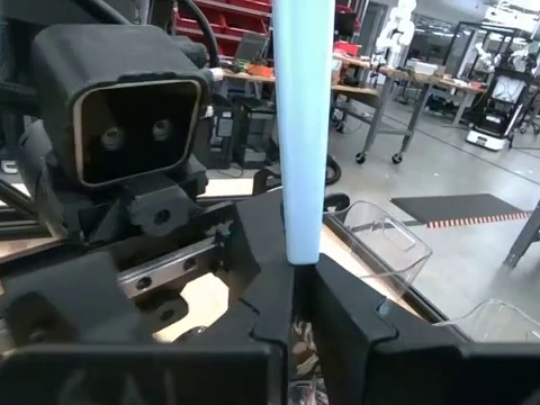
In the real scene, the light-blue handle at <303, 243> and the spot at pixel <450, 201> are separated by 352 cm, point to point.
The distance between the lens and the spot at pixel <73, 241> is 14 cm.
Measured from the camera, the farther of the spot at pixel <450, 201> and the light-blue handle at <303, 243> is the spot at pixel <450, 201>.
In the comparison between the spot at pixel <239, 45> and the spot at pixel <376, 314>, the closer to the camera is the spot at pixel <376, 314>.
